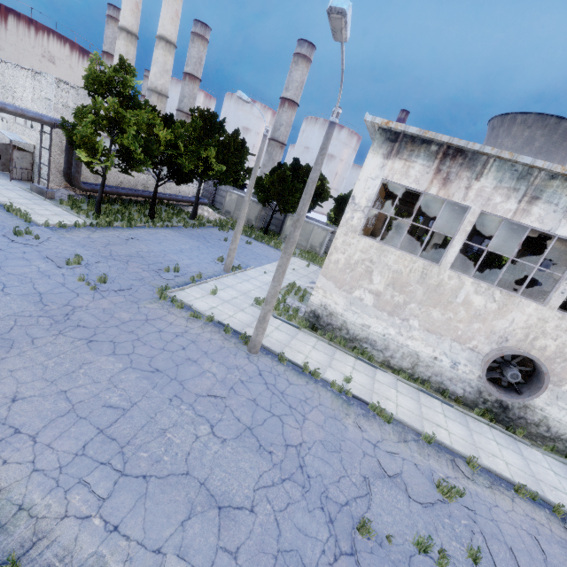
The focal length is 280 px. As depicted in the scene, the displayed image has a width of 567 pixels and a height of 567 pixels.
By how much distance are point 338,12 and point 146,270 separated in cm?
1322

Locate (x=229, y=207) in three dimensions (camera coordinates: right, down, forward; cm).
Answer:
(-712, -989, 3703)

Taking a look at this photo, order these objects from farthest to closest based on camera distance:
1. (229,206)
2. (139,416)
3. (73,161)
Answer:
1. (229,206)
2. (73,161)
3. (139,416)

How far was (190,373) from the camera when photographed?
29.8 ft

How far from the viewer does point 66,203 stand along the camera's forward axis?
20141 mm

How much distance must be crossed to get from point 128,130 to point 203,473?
20223mm

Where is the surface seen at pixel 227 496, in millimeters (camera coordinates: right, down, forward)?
(-1207, 4571, 6082)

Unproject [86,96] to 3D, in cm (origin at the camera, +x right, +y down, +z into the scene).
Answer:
(-1517, -1442, 2181)

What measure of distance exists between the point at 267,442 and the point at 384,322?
8.25 meters

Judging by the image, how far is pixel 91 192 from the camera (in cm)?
2523

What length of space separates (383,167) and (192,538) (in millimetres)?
13460

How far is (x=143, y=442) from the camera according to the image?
6.55 m

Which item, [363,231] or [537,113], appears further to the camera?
[537,113]

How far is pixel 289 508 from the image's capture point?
629cm

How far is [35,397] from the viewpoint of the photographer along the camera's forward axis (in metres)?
6.69

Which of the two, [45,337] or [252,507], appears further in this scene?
[45,337]

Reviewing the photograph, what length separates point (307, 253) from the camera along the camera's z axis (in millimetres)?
32031

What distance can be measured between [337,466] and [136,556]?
4.91 metres

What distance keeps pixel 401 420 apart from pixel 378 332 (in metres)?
4.34

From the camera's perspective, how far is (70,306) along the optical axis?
33.3 ft

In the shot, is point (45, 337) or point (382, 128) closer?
point (45, 337)

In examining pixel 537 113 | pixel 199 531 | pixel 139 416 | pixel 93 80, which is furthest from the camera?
pixel 537 113

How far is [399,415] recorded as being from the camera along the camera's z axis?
35.1 feet
